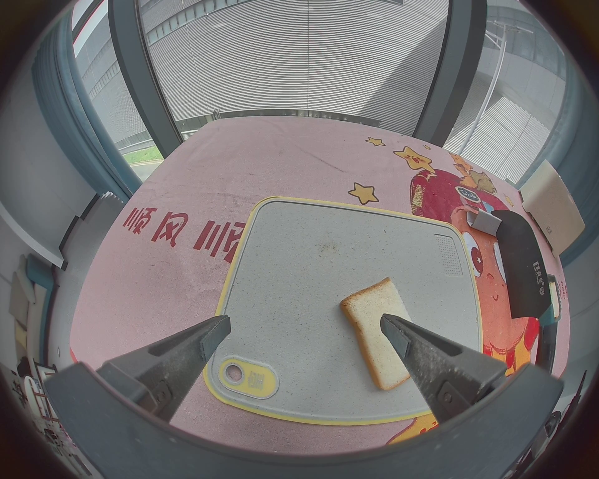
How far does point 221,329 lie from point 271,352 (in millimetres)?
41

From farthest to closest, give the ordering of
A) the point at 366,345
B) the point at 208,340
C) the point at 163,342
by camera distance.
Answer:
the point at 366,345, the point at 208,340, the point at 163,342

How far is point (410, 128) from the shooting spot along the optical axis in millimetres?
520

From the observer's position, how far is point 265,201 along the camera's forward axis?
176 millimetres

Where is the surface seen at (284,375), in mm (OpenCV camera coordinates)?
(-11, 96, 94)

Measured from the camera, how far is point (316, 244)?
14.8 centimetres

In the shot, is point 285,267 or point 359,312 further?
point 285,267

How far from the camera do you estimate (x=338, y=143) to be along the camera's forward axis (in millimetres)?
251

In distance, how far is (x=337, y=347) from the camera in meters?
0.104

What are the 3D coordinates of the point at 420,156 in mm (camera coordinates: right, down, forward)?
(230, -159, 246)

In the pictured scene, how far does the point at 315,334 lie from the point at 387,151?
302 mm

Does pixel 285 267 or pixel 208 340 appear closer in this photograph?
pixel 208 340

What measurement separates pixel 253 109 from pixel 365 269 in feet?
2.760

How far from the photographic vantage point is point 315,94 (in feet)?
1.702

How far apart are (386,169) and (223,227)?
0.776 ft

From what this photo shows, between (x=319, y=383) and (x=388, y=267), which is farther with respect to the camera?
(x=388, y=267)

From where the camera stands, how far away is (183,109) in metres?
0.660

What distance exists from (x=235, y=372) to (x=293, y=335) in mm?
53

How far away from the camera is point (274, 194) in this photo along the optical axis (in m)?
0.186

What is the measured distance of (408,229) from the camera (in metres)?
0.156

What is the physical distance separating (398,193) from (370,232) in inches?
3.42

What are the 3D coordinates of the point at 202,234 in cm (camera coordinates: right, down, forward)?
(-10.5, -0.6, 16.0)

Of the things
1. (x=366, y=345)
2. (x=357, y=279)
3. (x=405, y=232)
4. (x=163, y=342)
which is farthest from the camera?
(x=405, y=232)
